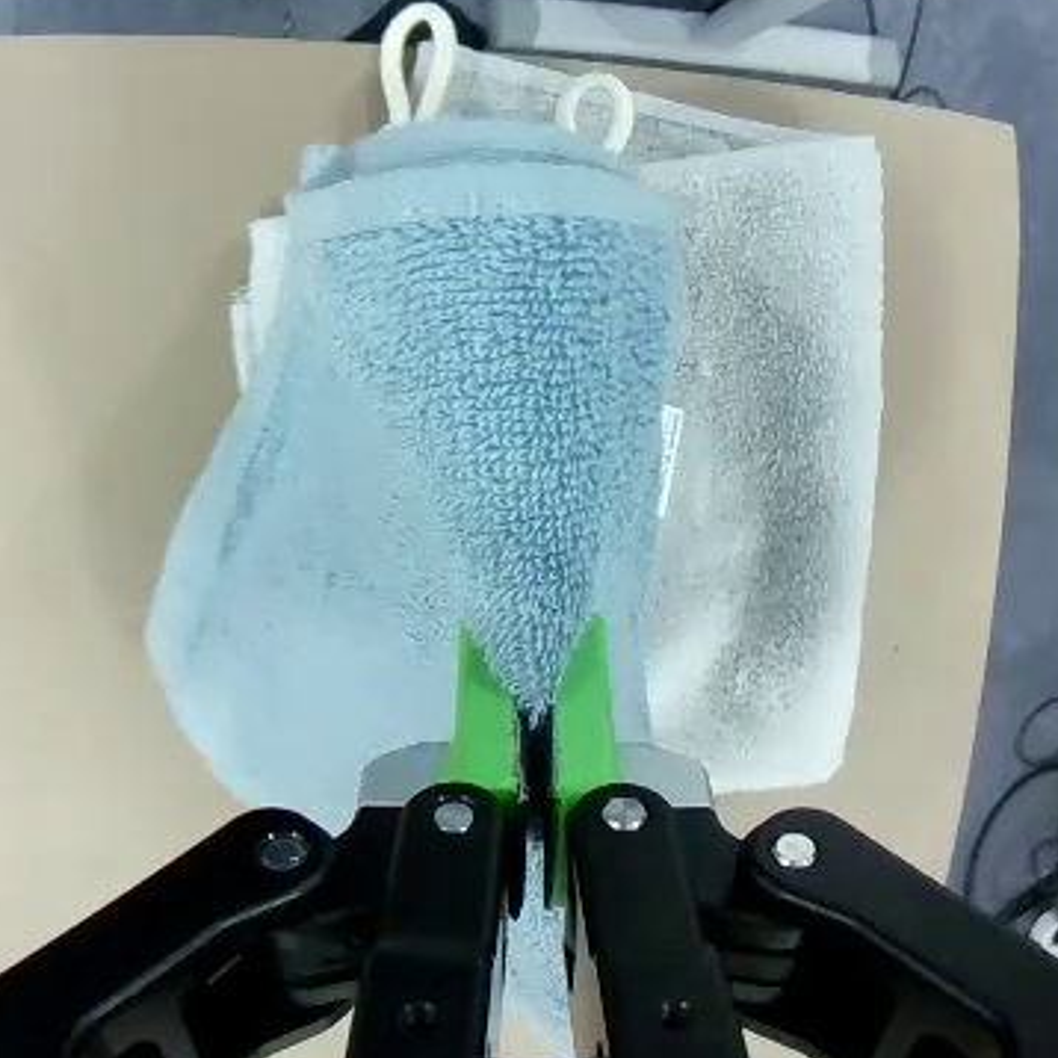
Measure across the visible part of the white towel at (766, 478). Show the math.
Actual size ~ 20.2 cm
Endpoints: (752, 124), (779, 788)
Size in the image = sqrt((779 - 752)**2 + (788 - 124)**2) = 665 px
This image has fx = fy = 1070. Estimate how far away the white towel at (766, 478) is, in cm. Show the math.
Depth = focal length * actual size / size in the image = 1070 * 20.2 / 665 = 32.5 cm
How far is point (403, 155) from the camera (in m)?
0.144
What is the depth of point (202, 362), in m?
0.292
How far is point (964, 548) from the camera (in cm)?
34.6
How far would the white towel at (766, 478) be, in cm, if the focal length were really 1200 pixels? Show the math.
Depth = focal length * actual size / size in the image = 1200 * 20.2 / 665 = 36.5 cm
